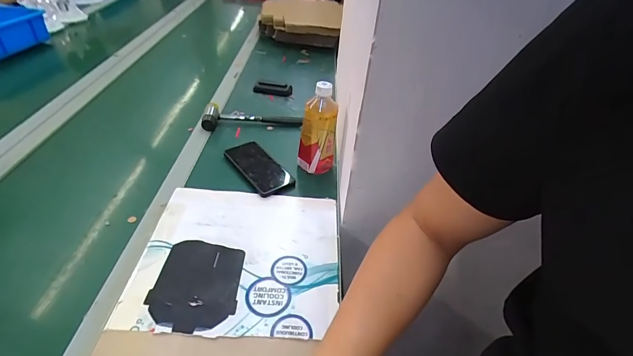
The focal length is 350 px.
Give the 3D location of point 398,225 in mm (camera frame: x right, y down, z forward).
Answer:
(88, 52, 383)

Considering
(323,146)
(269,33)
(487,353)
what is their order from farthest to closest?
(269,33) > (323,146) > (487,353)

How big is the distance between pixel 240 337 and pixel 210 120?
0.52m

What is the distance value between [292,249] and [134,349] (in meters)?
0.25

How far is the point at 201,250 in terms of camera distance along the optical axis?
567mm

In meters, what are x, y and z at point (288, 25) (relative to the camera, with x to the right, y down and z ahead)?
(-0.100, -0.542, 1.255)

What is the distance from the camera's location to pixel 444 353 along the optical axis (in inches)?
35.05

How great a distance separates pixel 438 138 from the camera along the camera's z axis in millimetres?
336

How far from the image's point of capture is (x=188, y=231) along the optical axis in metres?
0.59

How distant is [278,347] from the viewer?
45.3 cm

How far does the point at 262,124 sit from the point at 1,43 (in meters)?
0.86

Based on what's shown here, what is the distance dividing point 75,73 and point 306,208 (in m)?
1.40

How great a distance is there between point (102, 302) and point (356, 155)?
1.366 ft

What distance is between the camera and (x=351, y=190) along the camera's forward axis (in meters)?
0.59

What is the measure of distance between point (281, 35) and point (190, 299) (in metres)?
1.04

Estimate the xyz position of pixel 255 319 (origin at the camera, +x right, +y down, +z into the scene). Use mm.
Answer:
(-84, 194, 484)

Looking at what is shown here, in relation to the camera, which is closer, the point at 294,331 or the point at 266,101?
the point at 294,331

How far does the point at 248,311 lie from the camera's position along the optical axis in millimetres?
491

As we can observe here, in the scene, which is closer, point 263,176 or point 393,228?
point 393,228

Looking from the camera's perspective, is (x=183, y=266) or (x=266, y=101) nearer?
(x=183, y=266)

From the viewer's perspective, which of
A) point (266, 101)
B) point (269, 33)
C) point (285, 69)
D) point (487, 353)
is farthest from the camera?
point (269, 33)

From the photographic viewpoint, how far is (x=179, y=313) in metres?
0.48

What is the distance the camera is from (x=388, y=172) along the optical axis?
1.838 ft
